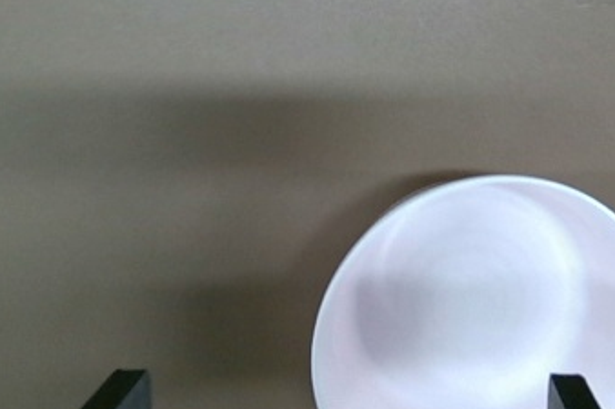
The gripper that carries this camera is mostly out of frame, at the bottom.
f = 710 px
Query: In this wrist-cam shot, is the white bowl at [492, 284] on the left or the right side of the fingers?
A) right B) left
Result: A
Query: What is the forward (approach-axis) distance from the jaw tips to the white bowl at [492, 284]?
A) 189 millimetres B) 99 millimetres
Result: B
